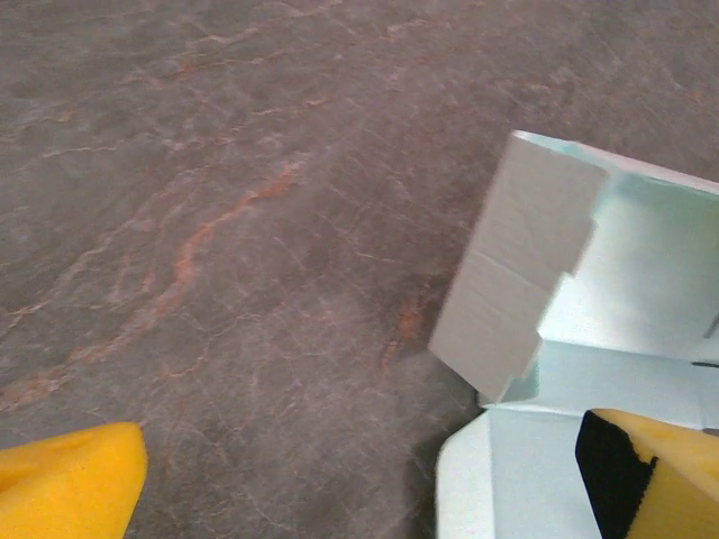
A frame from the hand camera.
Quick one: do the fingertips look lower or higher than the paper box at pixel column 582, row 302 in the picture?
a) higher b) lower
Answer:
b
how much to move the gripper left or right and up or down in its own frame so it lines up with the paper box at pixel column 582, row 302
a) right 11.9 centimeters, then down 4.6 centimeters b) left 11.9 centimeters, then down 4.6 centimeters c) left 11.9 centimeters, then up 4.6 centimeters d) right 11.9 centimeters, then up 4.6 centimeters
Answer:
a
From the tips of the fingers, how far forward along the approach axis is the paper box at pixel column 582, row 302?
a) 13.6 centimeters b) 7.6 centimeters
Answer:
a
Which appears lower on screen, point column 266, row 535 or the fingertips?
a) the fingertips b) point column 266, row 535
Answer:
b
